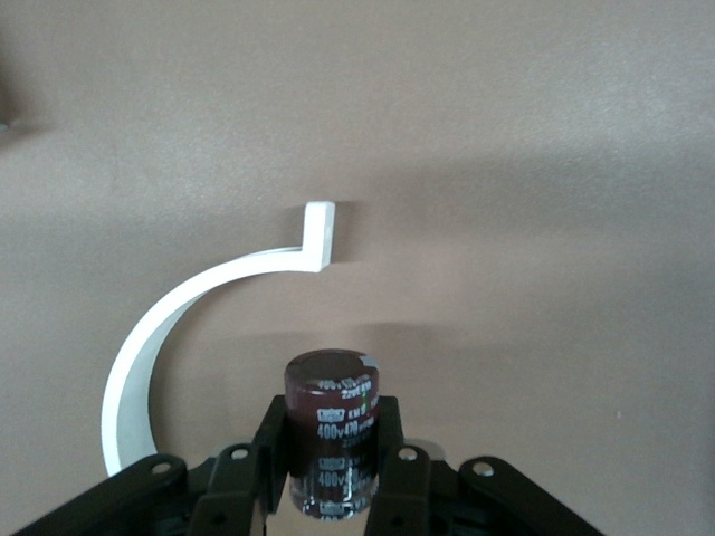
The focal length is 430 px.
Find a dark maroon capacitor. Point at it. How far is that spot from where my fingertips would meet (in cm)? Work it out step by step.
Where the fingertips would meet: at (333, 436), depth: about 16.4 cm
Dark maroon capacitor: at (331, 384), depth: about 12.8 cm
Ahead = object depth - fingertip depth = 12.8 - 16.4 = -3.6 cm
Right of the fingertips: about 0.2 cm
Down from the fingertips: about -2.9 cm
Distance = sqrt(ahead^2 + right^2 + down^2) = sqrt((-3.6)^2 + 0.2^2 + (-2.9)^2) = 4.6 cm
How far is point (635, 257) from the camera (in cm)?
17.5
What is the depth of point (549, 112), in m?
0.165
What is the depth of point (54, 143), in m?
0.177
